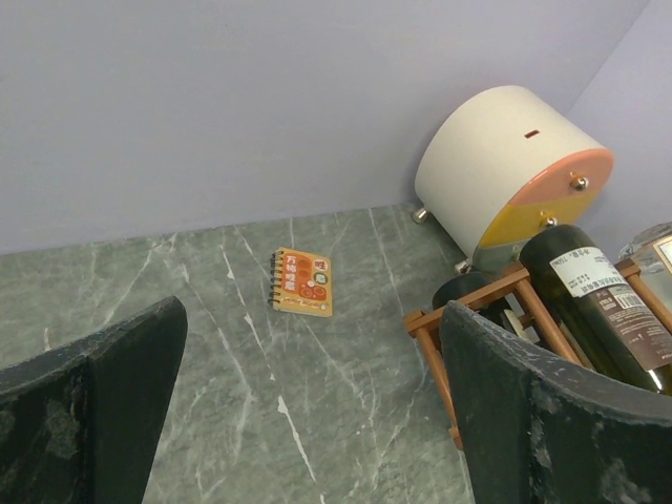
(1) Would moving the olive-green wine bottle located at [632, 351] rightward in the camera view bring it horizontally closer to the orange notebook located at [301, 270]? Format: JSON
Solution: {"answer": "no"}
(2) Of the orange notebook located at [301, 270] and the olive-green wine bottle located at [632, 351], is the olive-green wine bottle located at [632, 351] the one that isn't nearer the camera? Format: JSON
Solution: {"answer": "no"}
(3) To approach the olive-green wine bottle located at [632, 351] from the side facing the orange notebook located at [301, 270], do I come in from the left or right, in the camera view? Format: JSON
Solution: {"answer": "left"}
